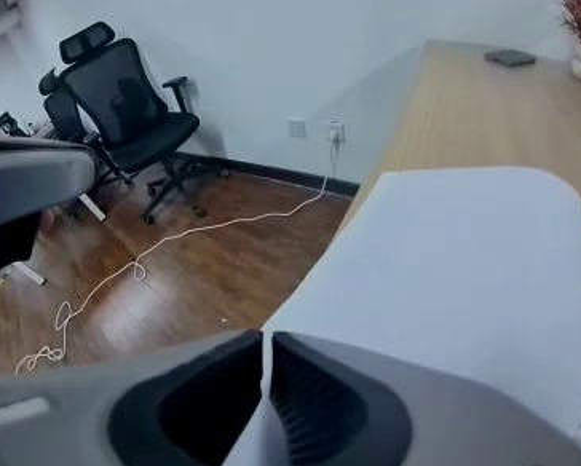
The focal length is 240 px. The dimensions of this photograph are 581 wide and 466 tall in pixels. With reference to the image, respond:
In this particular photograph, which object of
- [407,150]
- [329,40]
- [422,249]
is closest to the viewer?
[422,249]

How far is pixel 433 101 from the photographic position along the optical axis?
295 mm

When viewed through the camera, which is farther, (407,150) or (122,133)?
(122,133)

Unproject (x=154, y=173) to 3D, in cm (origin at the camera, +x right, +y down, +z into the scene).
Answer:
(-115.6, -50.0, 181.1)

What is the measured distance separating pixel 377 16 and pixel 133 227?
1764mm

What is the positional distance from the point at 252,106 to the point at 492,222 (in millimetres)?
1176

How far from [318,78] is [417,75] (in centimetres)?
57.2

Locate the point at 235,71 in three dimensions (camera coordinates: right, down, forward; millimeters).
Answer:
(-250, -764, 970)

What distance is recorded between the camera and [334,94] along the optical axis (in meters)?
0.86

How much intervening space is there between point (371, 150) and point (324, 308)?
95.9 centimetres

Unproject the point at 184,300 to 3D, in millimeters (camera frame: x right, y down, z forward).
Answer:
(-517, 342, 1104)

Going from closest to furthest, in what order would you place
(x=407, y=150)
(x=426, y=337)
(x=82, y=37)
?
(x=426, y=337) < (x=407, y=150) < (x=82, y=37)

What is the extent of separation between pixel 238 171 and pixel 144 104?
0.78m

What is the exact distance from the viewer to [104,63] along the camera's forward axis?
3.258 ft

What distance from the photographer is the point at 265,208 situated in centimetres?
134.3

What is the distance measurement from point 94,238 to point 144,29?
58.95 inches

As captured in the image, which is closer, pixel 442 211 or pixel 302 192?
pixel 442 211

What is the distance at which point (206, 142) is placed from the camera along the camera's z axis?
1.51m

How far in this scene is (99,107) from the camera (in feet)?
3.58

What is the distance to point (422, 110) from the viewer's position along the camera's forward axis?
283mm

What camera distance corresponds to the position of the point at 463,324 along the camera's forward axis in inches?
4.89

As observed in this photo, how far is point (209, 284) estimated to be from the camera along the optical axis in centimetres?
113.1
